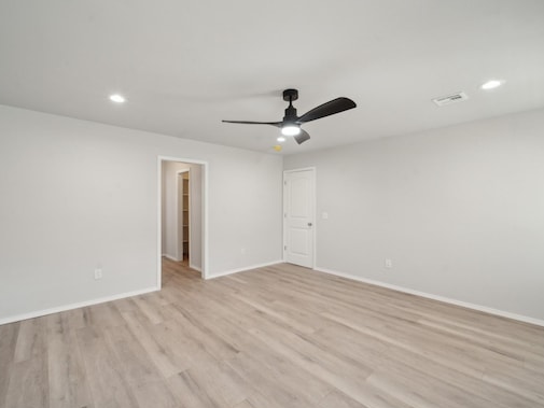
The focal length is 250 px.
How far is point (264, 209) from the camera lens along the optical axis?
5.37 metres

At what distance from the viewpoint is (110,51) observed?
1.81 metres

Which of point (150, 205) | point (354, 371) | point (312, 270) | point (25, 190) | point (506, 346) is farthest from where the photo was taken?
point (312, 270)

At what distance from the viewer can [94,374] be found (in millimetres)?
1885

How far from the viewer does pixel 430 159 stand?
3700mm

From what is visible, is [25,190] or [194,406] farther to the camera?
[25,190]

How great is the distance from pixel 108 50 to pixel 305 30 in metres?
1.39

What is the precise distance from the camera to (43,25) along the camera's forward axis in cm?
154

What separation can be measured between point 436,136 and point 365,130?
97 cm

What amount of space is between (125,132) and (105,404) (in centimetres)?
321

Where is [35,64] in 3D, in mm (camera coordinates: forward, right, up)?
(1956, -1856, 1090)

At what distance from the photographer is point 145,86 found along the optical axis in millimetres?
2350

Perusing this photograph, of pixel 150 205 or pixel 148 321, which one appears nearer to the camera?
pixel 148 321

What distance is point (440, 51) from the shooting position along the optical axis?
6.10 ft

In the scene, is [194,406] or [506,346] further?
[506,346]

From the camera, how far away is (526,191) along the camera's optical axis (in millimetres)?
2975

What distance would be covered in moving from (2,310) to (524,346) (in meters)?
5.39

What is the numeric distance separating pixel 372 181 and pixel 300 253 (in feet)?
6.99

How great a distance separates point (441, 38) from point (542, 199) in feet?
8.13

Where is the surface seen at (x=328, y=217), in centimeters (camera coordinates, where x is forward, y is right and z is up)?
(494, 109, -29)

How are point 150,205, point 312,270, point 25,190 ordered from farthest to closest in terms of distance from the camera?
point 312,270, point 150,205, point 25,190

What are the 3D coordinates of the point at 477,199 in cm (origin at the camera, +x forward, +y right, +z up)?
(330, 265, 5)

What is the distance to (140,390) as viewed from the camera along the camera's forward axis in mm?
1726
